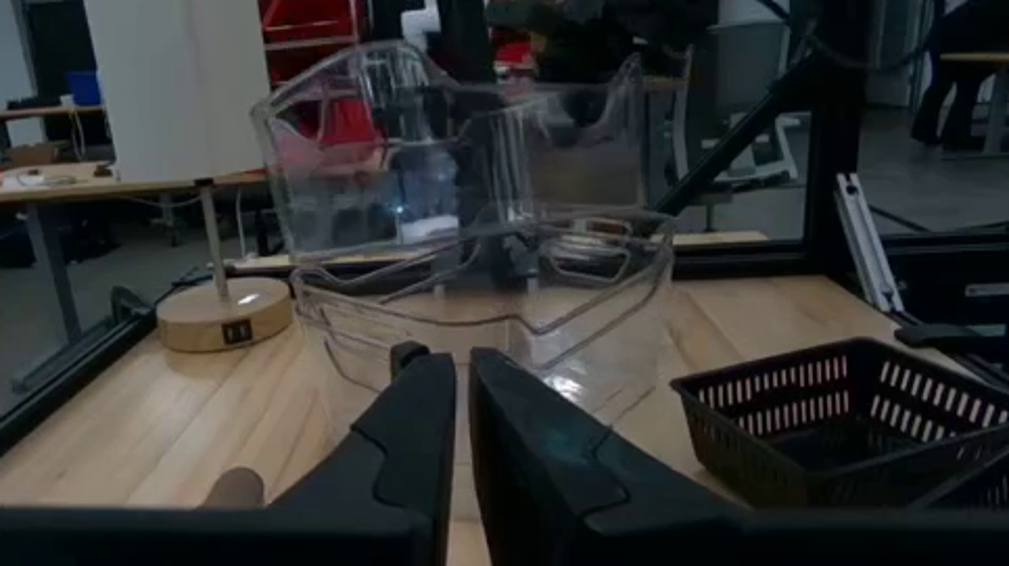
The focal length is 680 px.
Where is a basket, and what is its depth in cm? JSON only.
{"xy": [838, 425], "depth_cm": 45.0}
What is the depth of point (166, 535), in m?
0.03
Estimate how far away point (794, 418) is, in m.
0.45
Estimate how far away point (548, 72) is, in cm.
54.4
